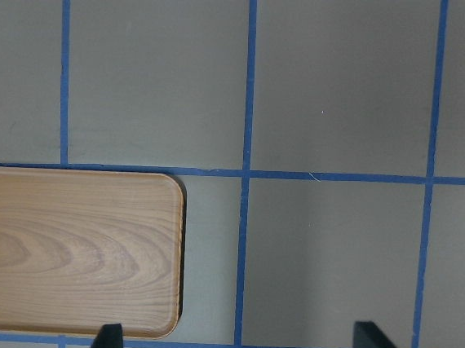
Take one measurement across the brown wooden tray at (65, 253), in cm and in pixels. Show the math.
Actual span: about 22.4 cm
Edges: (62, 333), (69, 171)
Apparent span = sqrt((69 - 62)^2 + (333 - 171)^2) = 162 px
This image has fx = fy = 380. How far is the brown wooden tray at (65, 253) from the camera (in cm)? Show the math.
Depth = focal length * actual span / apparent span = 380 * 22.4 / 162 = 52.5 cm
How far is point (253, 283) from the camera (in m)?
0.514
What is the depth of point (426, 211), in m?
0.503
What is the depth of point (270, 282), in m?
0.513
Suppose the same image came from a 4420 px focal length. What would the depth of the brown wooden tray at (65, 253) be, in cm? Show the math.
Depth = focal length * actual span / apparent span = 4420 * 22.4 / 162 = 611.2 cm
